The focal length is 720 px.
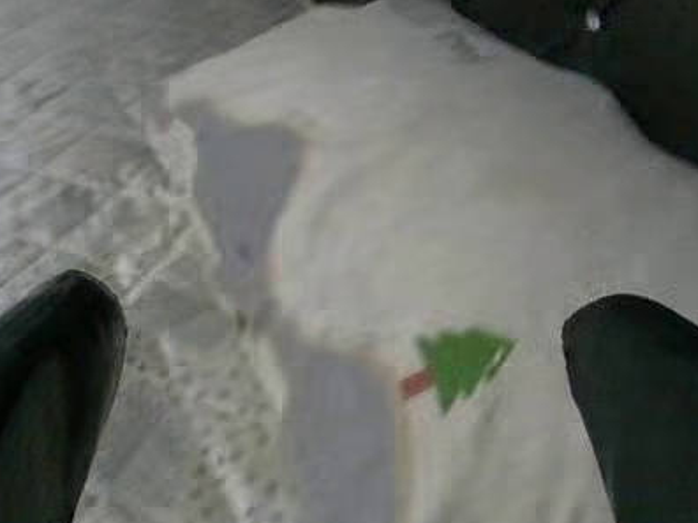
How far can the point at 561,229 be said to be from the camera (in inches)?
15.79

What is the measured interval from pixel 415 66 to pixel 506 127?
0.112 metres

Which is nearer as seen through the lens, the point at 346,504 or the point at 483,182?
the point at 346,504

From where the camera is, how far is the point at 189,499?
0.448 metres

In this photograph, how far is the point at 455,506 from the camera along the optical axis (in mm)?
341

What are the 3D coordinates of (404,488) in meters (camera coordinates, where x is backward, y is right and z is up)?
(-0.344, 0.026, -0.109)

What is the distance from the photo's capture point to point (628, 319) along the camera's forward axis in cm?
9.8

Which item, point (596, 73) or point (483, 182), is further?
point (596, 73)

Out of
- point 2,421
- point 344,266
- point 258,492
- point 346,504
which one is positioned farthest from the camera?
point 258,492

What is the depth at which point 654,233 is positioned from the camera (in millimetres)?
405

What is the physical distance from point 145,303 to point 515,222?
32.0 cm

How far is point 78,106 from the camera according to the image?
82.8 cm

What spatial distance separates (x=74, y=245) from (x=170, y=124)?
14.1 centimetres

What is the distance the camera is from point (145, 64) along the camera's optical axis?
0.910 m

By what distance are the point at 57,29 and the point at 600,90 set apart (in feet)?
2.582

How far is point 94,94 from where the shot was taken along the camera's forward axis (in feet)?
2.789

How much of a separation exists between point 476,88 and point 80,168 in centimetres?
43.6

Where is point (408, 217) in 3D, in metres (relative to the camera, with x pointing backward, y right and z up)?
(-0.433, 0.035, 0.026)

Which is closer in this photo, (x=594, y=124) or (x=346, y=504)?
(x=346, y=504)

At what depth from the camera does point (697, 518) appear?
3.13 inches

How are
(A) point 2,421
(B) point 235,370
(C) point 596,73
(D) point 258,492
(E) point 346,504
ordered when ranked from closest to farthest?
(A) point 2,421, (E) point 346,504, (D) point 258,492, (B) point 235,370, (C) point 596,73

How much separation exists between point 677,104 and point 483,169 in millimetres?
191

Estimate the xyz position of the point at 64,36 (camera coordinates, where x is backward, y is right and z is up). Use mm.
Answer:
(-975, -400, 317)
